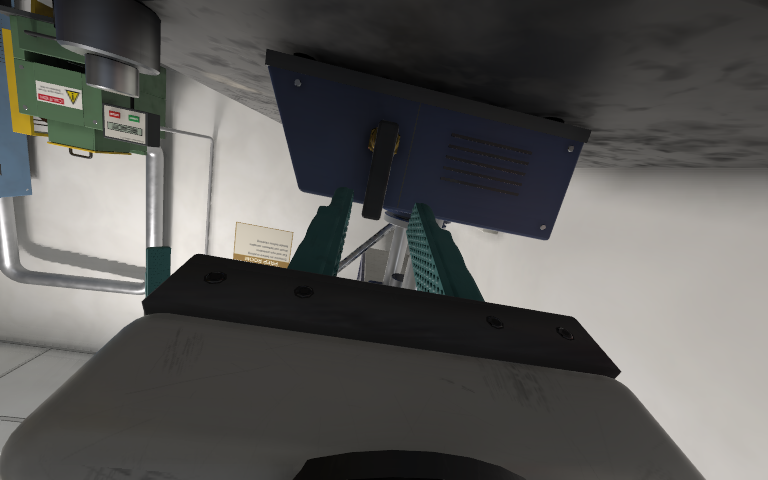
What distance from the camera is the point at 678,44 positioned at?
0.13 metres

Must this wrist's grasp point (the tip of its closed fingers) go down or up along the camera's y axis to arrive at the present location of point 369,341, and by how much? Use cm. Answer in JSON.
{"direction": "down", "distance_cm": 4.1}

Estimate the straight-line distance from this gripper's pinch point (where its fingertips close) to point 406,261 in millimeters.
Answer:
1686

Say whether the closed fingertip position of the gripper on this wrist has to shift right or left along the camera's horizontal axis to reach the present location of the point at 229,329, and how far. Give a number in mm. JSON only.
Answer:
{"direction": "left", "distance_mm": 28}

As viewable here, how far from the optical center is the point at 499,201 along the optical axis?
274mm

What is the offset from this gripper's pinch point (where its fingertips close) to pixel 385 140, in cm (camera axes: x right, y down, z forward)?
(0.3, -5.7, 2.5)

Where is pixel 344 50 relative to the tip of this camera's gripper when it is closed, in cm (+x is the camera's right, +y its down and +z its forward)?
(-3.0, -13.2, 3.5)

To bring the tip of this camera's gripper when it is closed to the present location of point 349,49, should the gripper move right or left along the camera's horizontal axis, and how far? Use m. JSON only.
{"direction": "left", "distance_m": 0.025}

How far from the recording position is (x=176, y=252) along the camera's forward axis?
6.810 ft

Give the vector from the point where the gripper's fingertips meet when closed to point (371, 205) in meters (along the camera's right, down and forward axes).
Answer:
(-0.008, -0.009, 0.037)

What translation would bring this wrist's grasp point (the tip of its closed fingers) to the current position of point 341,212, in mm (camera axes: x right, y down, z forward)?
(-20, 5, -44)

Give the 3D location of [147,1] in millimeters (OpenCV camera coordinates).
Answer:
(-178, -179, 208)

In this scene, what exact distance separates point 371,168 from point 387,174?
0.044 feet

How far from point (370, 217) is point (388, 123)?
0.07 meters

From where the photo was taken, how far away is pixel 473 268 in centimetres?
93.1

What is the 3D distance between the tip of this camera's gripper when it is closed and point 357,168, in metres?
0.09

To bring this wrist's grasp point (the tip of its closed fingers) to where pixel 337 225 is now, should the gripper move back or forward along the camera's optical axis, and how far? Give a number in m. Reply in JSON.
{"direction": "back", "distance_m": 0.057}

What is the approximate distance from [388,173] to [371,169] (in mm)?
14

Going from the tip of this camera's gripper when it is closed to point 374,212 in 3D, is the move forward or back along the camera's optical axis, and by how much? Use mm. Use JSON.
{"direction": "forward", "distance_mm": 39}

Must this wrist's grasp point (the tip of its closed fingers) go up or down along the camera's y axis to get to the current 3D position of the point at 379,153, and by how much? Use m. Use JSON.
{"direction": "up", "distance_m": 0.048}
